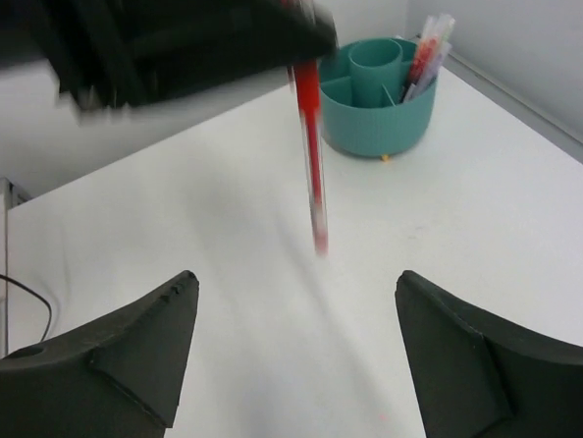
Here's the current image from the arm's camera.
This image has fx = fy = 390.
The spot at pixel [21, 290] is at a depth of 49cm.
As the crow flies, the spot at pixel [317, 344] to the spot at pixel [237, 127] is 36cm.
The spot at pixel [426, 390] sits 11cm from the camera.
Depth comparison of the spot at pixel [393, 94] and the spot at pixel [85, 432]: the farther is the spot at pixel [393, 94].
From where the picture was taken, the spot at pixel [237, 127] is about 60cm away.
